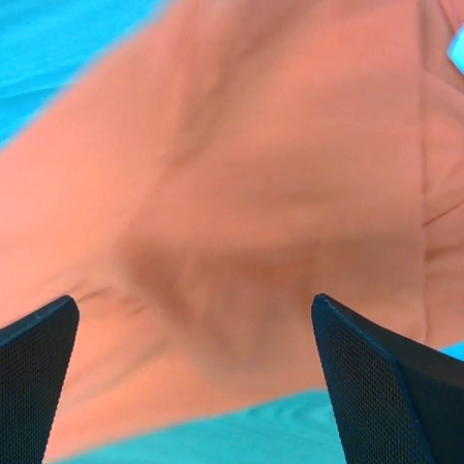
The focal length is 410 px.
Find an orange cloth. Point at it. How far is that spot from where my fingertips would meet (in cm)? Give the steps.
Where the fingertips would meet: at (191, 303), depth ≈ 14.9 cm
Orange cloth: at (261, 155), depth ≈ 20.5 cm
Forward = object depth - fingertip depth = 20.5 - 14.9 = 5.6 cm
Right of the fingertips ≈ 3.3 cm
Down from the fingertips ≈ -6.7 cm
Straight-line distance = √(forward² + right² + down²) = √(5.6² + 3.3² + (-6.7)²) = 9.3 cm
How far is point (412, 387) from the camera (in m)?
0.075
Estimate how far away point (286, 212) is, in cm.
20.7
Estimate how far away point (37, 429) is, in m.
0.113
